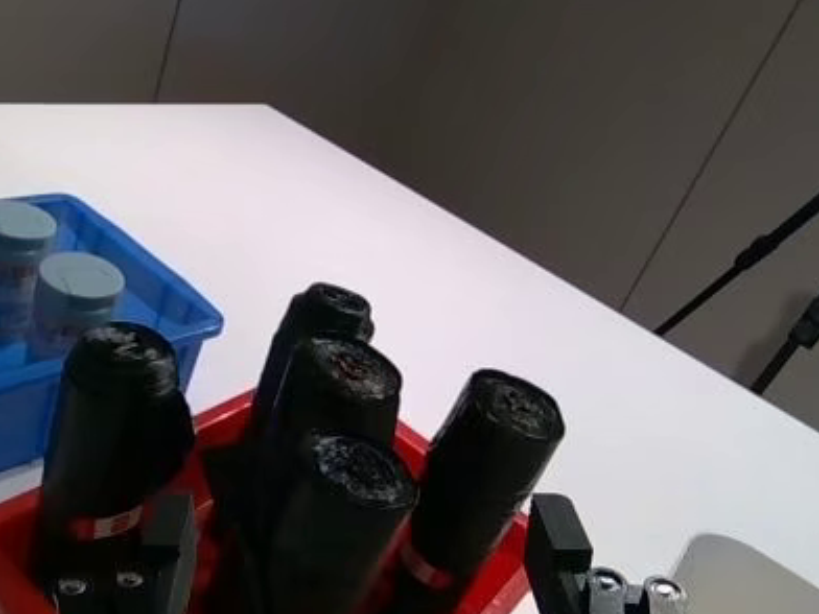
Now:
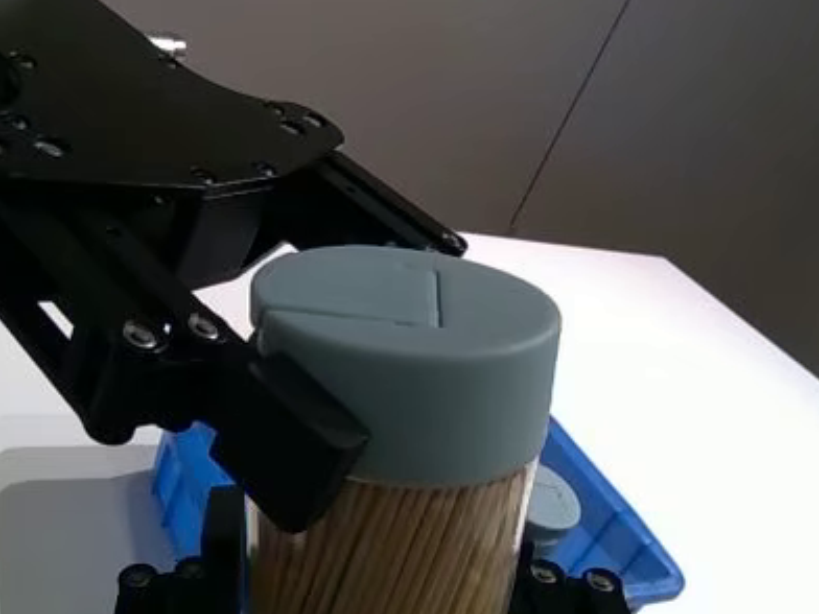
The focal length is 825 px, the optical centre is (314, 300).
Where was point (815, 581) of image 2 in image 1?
[390, 324]
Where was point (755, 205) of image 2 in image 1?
[373, 59]
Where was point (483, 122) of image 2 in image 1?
[98, 15]
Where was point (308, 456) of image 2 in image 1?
on the gripper
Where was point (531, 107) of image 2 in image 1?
out of view
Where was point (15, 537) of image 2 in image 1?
out of view
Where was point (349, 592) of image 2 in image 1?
out of view
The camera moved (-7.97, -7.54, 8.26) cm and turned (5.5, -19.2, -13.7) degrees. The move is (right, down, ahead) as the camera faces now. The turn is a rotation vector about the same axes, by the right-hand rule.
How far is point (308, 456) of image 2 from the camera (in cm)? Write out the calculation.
Match in image 1: it moves with the camera, so can't triangulate
Depth ≈ 11.7 cm
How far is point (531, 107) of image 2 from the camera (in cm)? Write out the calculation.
Match in image 1: out of view, so can't triangulate
Depth ≈ 172.0 cm
